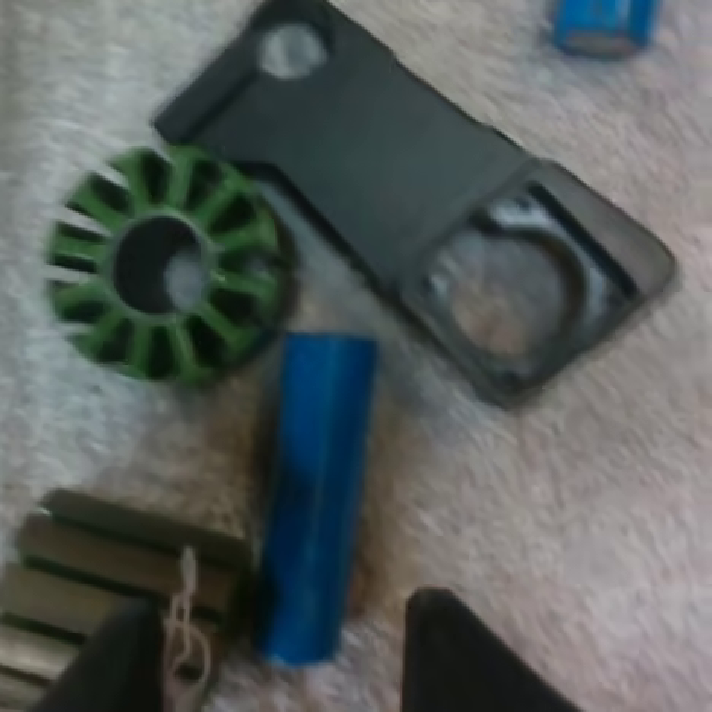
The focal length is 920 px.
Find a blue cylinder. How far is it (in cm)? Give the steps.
Pixel: (315, 493)
Opposite edges: (292, 667), (333, 333)
Size in the image = √((333 − 292)² + (667 − 333)²) = 337 px
Real size ≈ 6.2 cm
Distance from the camera = focal length × real size ÷ size in the image = 920 × 6.2 ÷ 337 = 16.9 cm
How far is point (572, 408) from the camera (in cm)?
17.4
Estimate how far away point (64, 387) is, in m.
0.189
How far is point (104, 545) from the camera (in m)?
0.174
